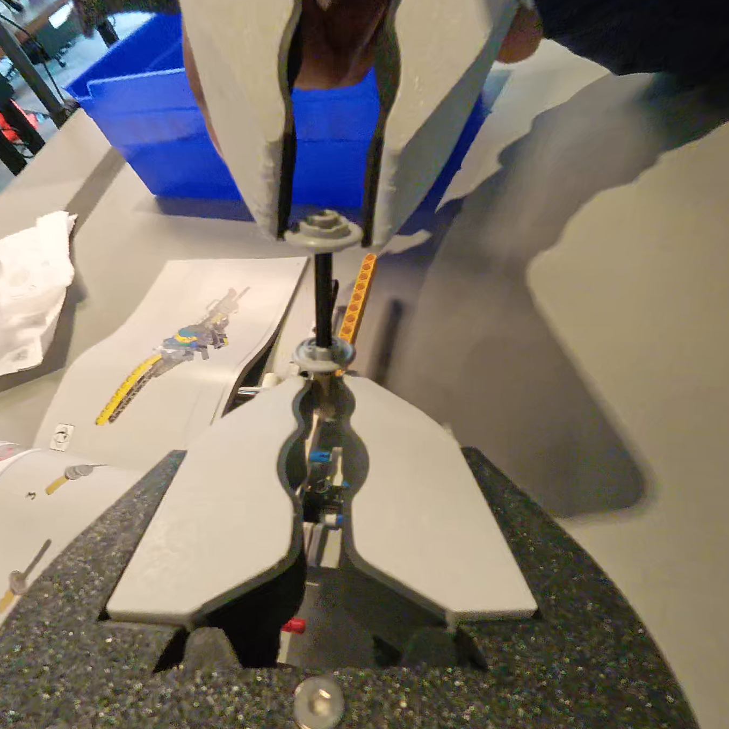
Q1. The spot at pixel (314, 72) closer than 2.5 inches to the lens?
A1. No.

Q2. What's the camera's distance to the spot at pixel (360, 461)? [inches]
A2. 3.6

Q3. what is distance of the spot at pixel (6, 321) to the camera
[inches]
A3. 12.9

